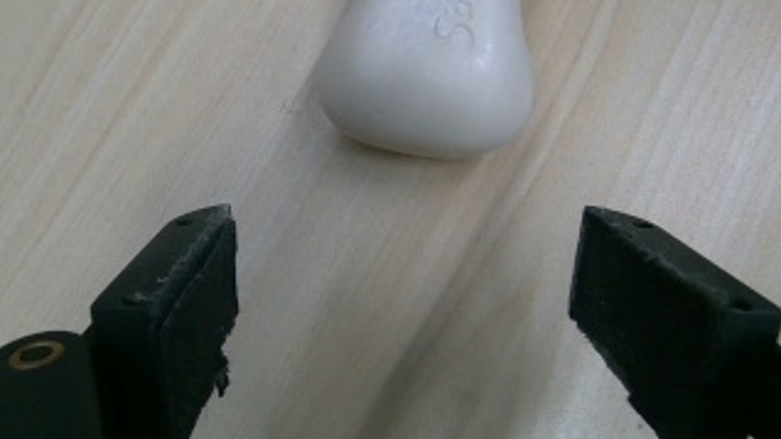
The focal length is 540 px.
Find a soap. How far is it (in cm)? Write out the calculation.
Pixel: (440, 35)
Opposite edges: (335, 27), (526, 39)
Apparent size = √((526 − 335)² + (39 − 27)²) = 191 px
True size ≈ 4.5 cm
Depth = focal length × true size / apparent size = 540 × 4.5 / 191 = 12.7 cm
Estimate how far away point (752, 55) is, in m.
0.143
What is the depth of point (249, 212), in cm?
14.5
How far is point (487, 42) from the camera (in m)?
0.119
